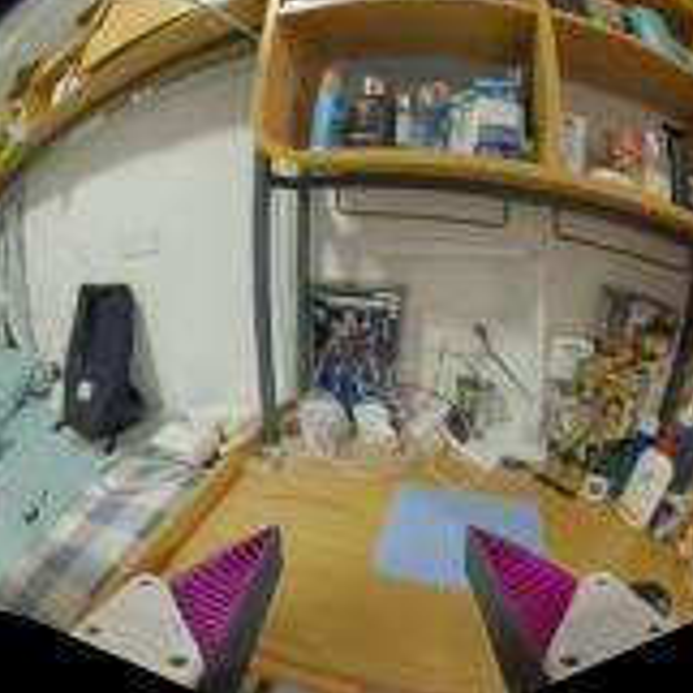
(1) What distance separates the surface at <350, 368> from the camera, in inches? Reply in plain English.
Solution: Measured from the camera, the surface at <350, 368> is 31.6 in away.
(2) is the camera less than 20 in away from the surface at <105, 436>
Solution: No.
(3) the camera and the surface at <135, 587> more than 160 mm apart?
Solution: No.
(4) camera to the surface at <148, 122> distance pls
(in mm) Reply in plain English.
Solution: The surface at <148, 122> is at a depth of 843 mm.
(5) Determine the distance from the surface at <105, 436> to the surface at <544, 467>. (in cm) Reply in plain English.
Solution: The vector from the surface at <105, 436> to the surface at <544, 467> has a length of 121.9 cm.
